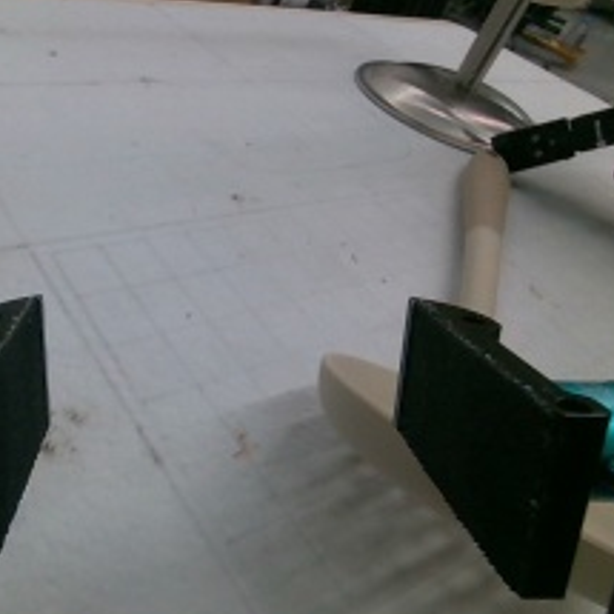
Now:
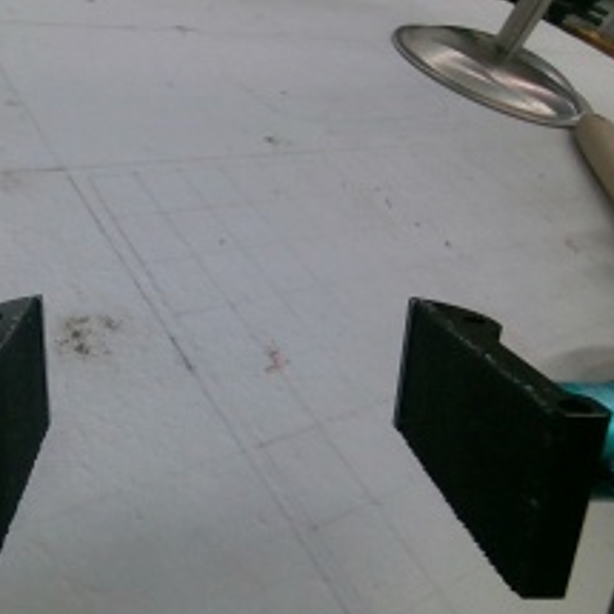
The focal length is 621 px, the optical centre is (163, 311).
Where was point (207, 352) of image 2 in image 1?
[174, 441]
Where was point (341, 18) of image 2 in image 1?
[304, 58]
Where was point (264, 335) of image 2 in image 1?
[231, 417]
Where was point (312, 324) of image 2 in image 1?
[280, 400]
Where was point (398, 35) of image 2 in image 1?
[360, 73]
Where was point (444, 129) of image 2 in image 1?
[407, 173]
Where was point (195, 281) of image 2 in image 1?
[161, 362]
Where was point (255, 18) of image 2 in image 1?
[219, 63]
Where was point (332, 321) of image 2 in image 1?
[300, 395]
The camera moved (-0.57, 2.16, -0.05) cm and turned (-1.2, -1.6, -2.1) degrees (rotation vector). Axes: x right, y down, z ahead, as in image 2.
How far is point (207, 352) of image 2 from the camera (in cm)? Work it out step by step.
In image 1: (174, 441)
Lens distortion: small
Without the rotation = (174, 441) rotated by (1.2, 1.6, 2.1) degrees = (187, 428)
Shift in y = 428 − 352 = 76 px
Pixels from centre = 428 − 311 = 117 px
Depth = (focal length × move down − pixels from centre × move ahead) / shift = (621 × 2.16 − 117 × (-0.05)) / 76 = (1341.36 − (-5.85)) / 76 = 1347.21 / 76 = 17.7 cm
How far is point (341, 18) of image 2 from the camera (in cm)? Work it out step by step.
In image 1: (304, 58)
Lens distortion: small
Without the rotation = (304, 58) rotated by (1.2, 1.6, 2.1) degrees = (333, 47)
Shift in y = 47 − 18 = 29 px
Pixels from centre = 47 − 311 = -264 px
Depth = (focal length × move down − pixels from centre × move ahead) / shift = (621 × 2.16 − (-264) × (-0.05)) / 29 = (1341.36 − 13.2) / 29 = 1328.16 / 29 = 45.8 cm
